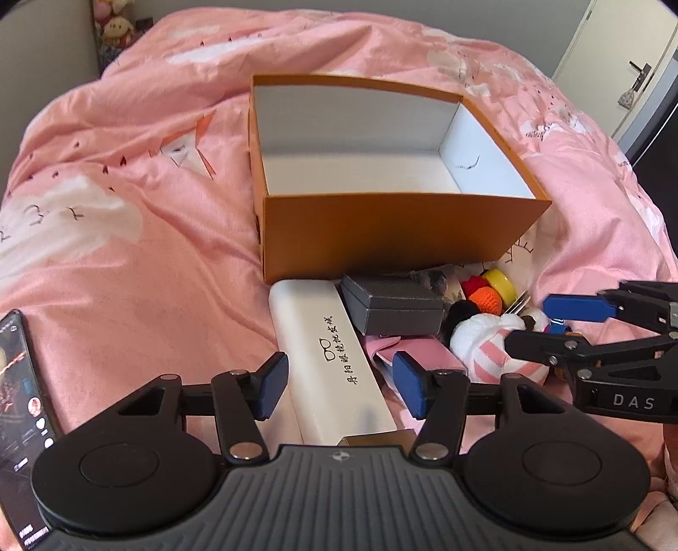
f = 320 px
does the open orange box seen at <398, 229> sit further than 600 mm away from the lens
No.
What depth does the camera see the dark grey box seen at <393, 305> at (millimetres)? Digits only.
255
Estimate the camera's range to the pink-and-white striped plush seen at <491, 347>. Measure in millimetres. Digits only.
233
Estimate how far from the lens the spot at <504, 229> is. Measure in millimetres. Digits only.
318
